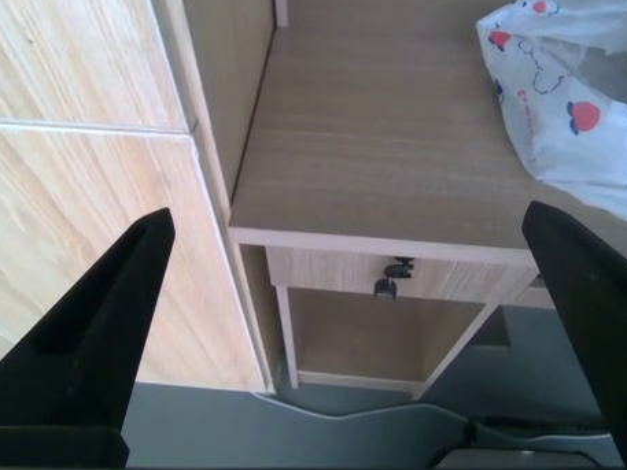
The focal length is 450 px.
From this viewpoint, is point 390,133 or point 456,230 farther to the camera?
point 390,133

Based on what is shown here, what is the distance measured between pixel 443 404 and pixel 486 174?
708 mm

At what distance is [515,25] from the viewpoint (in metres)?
0.506

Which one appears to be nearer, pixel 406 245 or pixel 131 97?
pixel 131 97

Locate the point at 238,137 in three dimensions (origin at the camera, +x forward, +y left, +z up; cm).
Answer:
(44.1, 7.3, 9.4)

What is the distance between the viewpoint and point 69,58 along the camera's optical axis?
28.3cm

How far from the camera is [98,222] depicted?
43.8 cm

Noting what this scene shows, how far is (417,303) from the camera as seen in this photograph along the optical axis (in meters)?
0.991

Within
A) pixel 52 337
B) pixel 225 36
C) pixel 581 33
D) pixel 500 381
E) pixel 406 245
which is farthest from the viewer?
pixel 500 381

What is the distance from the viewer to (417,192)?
44.0 centimetres

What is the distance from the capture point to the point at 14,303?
65.1cm

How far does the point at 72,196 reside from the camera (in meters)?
0.407

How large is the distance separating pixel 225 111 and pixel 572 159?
0.311 metres

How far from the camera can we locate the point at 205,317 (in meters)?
0.616

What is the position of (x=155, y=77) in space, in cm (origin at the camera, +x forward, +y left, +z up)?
(28.9, 10.1, 10.1)

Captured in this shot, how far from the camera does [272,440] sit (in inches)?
37.45

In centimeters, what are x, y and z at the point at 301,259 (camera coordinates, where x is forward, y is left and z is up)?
(47.8, 1.2, -2.7)

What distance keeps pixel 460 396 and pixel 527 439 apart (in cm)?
15.5

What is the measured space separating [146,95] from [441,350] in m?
0.648

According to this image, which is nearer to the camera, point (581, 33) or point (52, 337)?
point (52, 337)

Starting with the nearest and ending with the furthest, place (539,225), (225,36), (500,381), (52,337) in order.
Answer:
1. (52,337)
2. (539,225)
3. (225,36)
4. (500,381)

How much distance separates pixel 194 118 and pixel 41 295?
1.419 feet

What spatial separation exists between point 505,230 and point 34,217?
0.451 m
